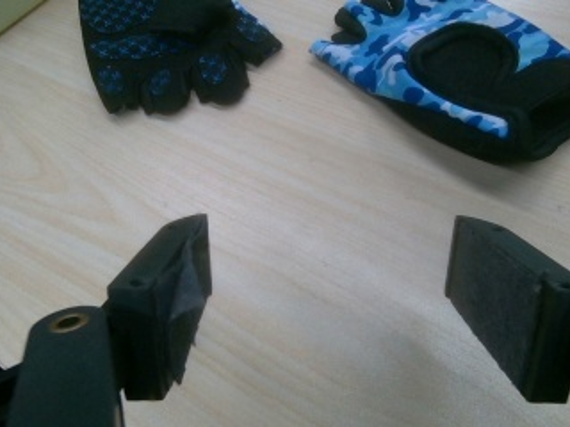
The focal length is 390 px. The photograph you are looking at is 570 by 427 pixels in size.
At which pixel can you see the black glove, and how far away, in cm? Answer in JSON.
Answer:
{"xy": [170, 48], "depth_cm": 19.4}

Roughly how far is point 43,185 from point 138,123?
4.9 cm

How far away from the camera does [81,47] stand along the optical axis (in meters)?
0.215

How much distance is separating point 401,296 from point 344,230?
0.031 meters

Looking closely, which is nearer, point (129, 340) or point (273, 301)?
point (129, 340)

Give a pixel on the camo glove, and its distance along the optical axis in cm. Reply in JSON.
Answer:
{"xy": [469, 68], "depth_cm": 16.3}

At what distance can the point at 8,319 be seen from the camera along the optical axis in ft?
0.457

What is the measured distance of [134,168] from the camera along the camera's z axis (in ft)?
0.552

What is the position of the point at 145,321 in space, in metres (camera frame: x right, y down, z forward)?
(-0.023, 0.018, 0.065)

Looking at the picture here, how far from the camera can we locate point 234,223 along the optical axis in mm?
149

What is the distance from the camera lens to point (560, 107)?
14.6 centimetres

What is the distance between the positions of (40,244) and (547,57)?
0.728 feet

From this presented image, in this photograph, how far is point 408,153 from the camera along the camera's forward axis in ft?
0.518

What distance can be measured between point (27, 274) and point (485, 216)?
174 millimetres

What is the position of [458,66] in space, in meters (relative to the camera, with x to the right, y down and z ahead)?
(0.075, -0.063, 0.164)

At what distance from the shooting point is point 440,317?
4.83 inches

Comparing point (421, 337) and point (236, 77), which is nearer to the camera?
point (421, 337)

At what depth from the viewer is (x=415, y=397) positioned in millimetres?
112

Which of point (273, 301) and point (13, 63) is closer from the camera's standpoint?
point (273, 301)
